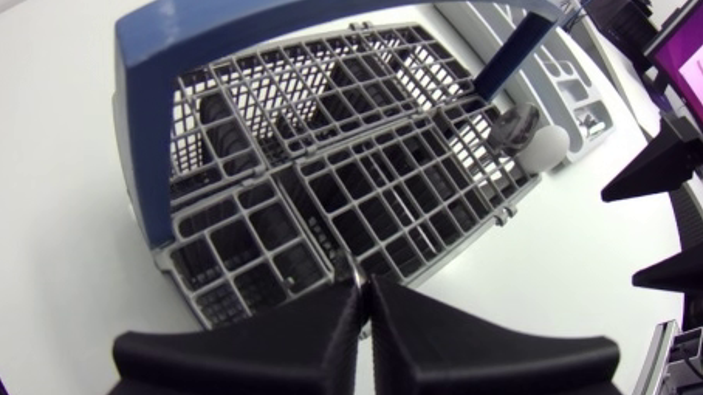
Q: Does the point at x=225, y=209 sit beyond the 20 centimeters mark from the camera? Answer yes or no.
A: No
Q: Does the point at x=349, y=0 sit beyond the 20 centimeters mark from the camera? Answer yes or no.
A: No
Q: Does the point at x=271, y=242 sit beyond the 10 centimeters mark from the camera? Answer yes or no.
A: Yes
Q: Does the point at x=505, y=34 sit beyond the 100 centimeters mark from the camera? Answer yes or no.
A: No
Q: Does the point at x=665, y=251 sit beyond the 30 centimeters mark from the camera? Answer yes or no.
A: Yes
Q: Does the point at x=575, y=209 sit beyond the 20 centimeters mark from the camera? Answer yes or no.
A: Yes
